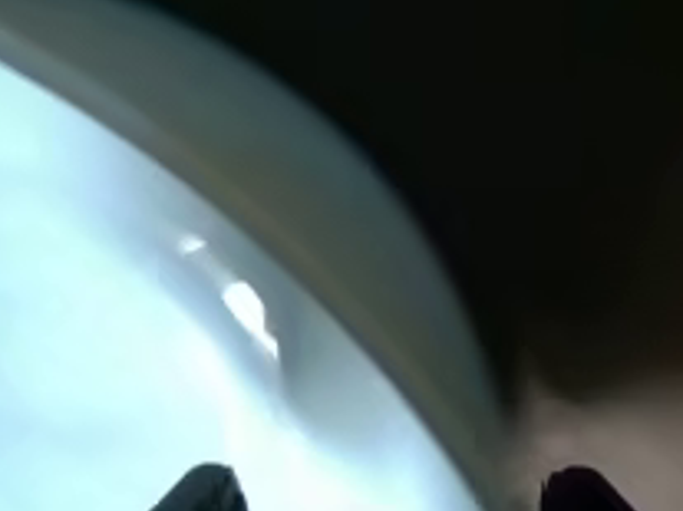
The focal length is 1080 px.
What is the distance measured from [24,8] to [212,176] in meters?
0.023

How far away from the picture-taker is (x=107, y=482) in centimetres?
11.7

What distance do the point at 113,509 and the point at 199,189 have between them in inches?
1.57

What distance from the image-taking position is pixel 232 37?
100 millimetres

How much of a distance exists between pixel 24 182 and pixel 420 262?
38 mm

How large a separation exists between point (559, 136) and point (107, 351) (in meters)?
0.049

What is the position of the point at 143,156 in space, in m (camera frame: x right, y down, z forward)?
(-0.018, -0.009, 0.100)

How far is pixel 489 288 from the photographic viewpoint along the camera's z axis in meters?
0.105

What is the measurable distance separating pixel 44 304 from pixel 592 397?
0.181 ft

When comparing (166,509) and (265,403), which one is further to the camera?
(265,403)

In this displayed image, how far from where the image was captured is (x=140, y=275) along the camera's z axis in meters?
0.105

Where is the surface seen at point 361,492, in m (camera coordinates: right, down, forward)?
(0.002, 0.024, 0.110)

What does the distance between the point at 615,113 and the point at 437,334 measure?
0.027 meters

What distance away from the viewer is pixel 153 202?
10.1cm

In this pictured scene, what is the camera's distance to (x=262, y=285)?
4.06 inches

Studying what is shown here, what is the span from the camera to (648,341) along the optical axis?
104 mm

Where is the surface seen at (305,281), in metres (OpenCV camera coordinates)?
(-0.003, 0.002, 0.102)

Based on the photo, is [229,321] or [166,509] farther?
[229,321]

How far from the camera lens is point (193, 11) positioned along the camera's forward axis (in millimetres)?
100

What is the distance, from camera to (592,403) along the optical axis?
0.108 metres
